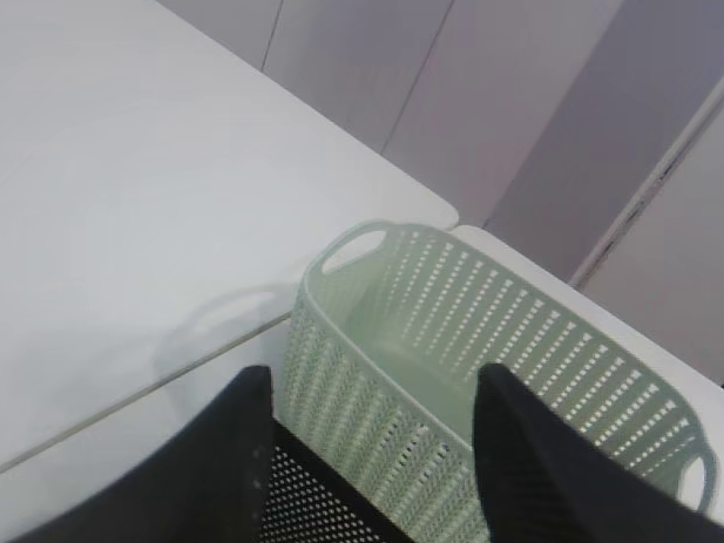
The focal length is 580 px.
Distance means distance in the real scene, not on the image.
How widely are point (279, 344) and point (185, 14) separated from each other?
76.1 centimetres

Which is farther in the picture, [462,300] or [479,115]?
[479,115]

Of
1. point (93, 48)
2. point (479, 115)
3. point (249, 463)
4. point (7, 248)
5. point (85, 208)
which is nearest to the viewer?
point (249, 463)

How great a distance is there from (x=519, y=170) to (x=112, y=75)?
48.45 inches

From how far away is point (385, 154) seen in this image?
1767mm

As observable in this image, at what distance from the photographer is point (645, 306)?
1317 mm

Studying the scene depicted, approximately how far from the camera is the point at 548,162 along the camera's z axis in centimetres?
149.9

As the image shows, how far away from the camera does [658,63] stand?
1.234 m

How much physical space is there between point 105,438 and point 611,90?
53.79 inches

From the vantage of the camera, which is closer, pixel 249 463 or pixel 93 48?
pixel 249 463

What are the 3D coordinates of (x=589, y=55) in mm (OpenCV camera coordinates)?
(561, -533, 1417)

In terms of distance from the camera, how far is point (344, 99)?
1459 millimetres

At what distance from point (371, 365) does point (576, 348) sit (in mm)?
168

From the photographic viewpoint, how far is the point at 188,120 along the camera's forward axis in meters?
0.577

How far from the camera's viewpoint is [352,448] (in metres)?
0.281

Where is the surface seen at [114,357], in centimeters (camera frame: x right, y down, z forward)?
(-13.7, 4.7, 32.5)

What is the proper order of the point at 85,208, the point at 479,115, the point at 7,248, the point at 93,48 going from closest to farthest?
1. the point at 7,248
2. the point at 85,208
3. the point at 93,48
4. the point at 479,115

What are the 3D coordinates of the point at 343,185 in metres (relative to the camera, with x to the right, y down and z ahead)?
(-0.019, -0.088, 0.591)

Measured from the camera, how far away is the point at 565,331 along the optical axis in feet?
1.184

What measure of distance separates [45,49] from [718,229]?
1225mm

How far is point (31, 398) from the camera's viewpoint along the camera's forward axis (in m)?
0.286

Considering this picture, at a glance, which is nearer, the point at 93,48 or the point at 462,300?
the point at 462,300

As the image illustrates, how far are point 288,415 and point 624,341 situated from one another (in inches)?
14.48
